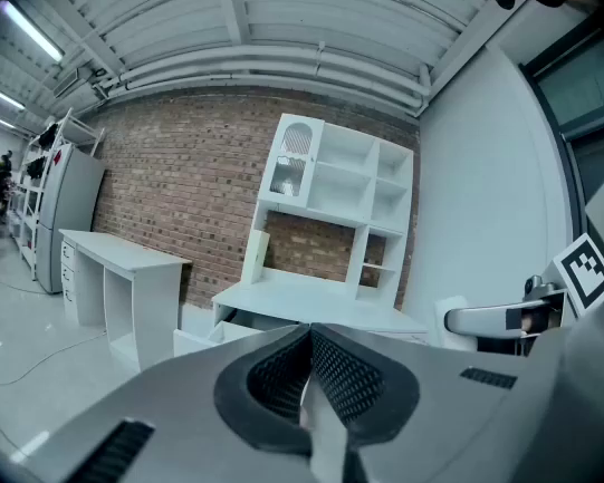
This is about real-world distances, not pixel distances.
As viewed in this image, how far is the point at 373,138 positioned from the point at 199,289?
1.777m

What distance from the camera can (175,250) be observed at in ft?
4.077

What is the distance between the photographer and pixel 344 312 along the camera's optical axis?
76.6 centimetres

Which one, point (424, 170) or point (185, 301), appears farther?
point (424, 170)

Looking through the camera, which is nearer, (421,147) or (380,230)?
(380,230)

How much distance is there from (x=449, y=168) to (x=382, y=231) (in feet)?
2.721

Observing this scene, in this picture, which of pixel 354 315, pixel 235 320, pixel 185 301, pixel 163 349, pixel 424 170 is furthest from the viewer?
pixel 424 170

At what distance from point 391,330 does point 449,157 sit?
1.413 metres

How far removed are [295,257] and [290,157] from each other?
2.333ft

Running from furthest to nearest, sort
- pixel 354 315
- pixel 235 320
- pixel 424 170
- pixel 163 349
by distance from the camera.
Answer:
pixel 424 170 > pixel 163 349 > pixel 235 320 > pixel 354 315

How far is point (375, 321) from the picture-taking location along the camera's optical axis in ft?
2.288

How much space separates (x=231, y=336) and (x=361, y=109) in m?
2.072

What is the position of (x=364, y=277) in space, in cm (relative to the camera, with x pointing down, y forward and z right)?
(28.5, 127.8, 49.8)

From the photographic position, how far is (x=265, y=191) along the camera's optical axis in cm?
98.1

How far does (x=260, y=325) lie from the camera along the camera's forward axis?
0.862 metres

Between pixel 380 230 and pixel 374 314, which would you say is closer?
pixel 374 314

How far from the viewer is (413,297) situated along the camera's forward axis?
122.7 cm

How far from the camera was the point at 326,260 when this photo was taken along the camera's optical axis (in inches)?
51.30

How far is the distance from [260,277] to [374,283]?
0.877 meters

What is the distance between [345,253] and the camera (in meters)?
1.311

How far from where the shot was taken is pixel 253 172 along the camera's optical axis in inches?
51.13

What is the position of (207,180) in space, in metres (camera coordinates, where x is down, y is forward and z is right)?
(-0.519, 1.276, -0.799)

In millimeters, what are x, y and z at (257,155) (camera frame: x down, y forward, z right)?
(-720, 1304, -374)
